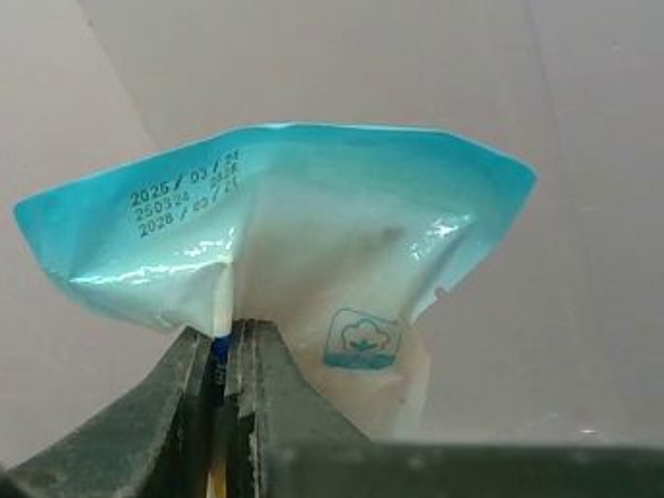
Pixel [485, 222] to pixel [583, 153], how far? Measure in inches. Say it as you would aloud.
Sixteen inches
How far from the camera would you say pixel [529, 112] is? Measure in inches. Say it as you would aloud.
Twenty inches
What's the difference between how far pixel [99, 110] is and how far pixel [622, 321] is from the camera? Measure in inches. Say it as you would aloud.
Six inches
Guess how far pixel [85, 101] is from the lens. Measure in inches. Say it as you would aloud.
Twenty-eight inches
which one closer to camera, pixel [485, 222] or pixel [583, 153]?
Pixel [485, 222]
Camera-to-pixel [441, 149] range? Measure in inches. Say it as you would aloud.
Five inches
